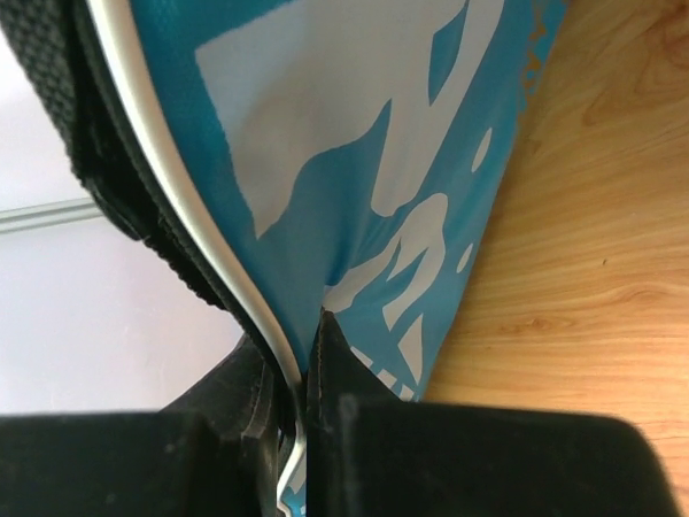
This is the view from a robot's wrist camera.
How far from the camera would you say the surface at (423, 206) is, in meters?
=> about 0.175 meters
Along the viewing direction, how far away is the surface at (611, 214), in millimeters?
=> about 229 millimeters
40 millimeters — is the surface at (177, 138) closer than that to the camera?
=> no
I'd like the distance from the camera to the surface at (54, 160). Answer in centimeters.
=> about 60.3 centimeters
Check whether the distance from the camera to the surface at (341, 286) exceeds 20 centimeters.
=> no
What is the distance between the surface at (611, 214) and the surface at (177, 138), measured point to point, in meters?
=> about 0.217 meters
